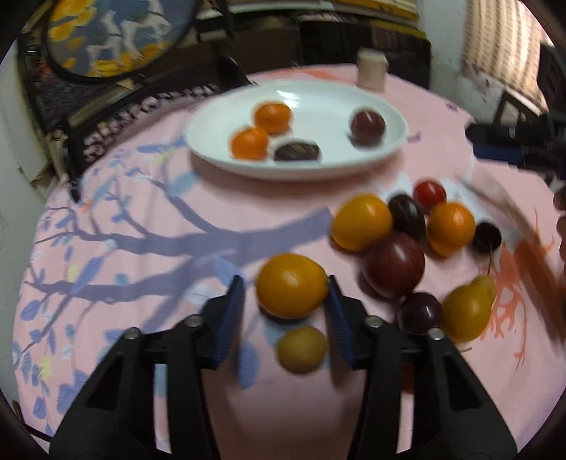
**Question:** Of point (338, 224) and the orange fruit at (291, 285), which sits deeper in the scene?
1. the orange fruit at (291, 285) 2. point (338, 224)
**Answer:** 2.

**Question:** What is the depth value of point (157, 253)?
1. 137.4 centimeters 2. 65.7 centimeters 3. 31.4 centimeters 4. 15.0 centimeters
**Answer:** 4.

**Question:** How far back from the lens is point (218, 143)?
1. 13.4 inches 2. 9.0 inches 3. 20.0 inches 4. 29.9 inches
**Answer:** 2.

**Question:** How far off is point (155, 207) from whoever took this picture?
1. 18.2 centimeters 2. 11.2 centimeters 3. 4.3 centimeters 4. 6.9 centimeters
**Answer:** 1.

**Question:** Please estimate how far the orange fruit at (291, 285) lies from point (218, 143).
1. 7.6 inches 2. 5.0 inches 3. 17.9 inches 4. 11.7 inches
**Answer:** 1.

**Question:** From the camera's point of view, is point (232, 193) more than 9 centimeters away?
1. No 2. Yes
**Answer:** 2.

